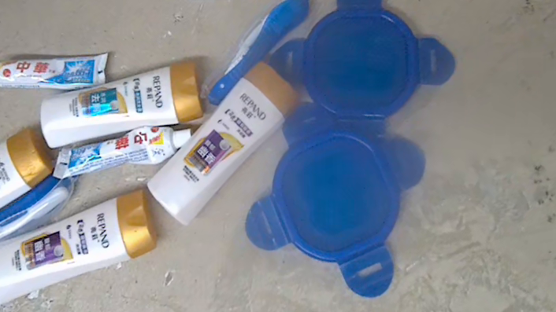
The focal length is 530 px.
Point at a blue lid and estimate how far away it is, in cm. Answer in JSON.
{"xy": [359, 60], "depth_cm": 39.0}
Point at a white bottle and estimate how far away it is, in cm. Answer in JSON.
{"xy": [101, 237], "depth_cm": 36.2}
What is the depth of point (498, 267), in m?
0.345
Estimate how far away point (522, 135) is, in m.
0.365
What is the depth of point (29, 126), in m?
0.422
